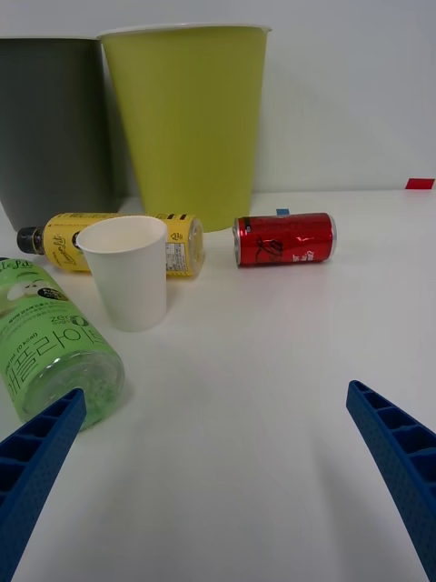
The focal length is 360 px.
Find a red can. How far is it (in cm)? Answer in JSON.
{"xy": [284, 239], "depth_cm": 37.2}
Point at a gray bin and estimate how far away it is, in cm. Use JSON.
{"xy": [49, 137], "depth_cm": 42.8}
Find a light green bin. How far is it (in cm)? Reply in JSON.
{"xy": [186, 118], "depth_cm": 40.0}
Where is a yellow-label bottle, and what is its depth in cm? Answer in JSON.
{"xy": [63, 237], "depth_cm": 36.8}
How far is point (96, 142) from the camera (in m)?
0.478
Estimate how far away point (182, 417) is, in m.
0.232
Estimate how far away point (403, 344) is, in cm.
28.2
